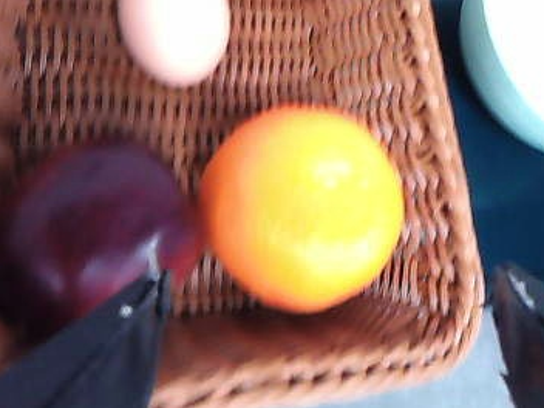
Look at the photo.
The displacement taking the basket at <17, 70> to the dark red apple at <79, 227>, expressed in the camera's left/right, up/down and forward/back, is 4.6 centimetres to the right, 5.1 centimetres down and 6.2 centimetres back.
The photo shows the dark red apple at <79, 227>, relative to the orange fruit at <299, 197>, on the left.
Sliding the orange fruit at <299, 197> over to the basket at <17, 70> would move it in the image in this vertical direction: up.
